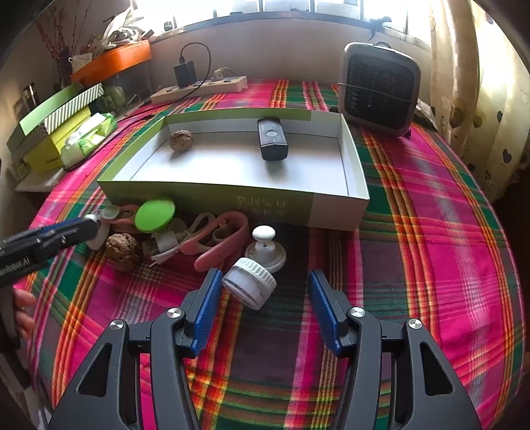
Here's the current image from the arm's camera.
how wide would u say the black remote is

2.5 cm

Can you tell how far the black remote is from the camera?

18.4 cm

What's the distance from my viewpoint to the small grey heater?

18.6 cm

